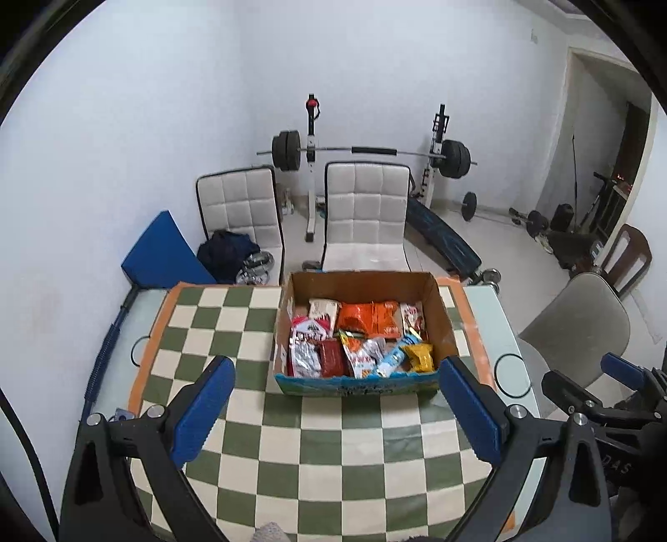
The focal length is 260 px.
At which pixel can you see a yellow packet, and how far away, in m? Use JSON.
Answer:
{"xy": [421, 357], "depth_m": 0.490}

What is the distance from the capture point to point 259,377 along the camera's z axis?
51.3 cm

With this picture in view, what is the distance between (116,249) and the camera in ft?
1.887

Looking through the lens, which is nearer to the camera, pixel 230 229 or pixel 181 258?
pixel 181 258

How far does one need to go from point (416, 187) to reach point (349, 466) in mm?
2306

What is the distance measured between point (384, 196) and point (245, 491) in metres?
1.200

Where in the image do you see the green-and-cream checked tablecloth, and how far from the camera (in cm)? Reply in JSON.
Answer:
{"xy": [334, 459], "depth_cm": 39.7}

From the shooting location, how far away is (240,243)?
45.91 inches

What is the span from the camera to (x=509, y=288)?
167.3 cm

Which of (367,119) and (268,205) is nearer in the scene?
(268,205)

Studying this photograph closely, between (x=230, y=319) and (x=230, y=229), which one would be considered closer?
(x=230, y=319)

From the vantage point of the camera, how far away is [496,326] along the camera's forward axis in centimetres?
59.9

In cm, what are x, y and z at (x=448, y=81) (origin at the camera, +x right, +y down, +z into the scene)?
(95.3, -169.1, 148.6)

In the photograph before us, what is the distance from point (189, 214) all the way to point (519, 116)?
9.265ft

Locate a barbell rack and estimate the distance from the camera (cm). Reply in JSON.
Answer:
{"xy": [367, 151], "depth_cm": 168.8}

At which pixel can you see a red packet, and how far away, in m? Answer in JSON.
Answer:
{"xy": [331, 357], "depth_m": 0.505}

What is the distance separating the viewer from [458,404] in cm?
9.1

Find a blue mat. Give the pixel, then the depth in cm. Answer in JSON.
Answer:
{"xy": [162, 259], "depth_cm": 77.0}

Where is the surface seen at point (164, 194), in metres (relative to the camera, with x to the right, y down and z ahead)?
(-0.678, -0.354, 0.812)

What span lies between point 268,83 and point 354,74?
2.252ft

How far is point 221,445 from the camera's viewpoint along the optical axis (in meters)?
0.400

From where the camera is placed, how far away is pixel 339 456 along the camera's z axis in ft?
1.318

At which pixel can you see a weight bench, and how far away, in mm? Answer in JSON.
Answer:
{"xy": [442, 242], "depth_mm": 1765}
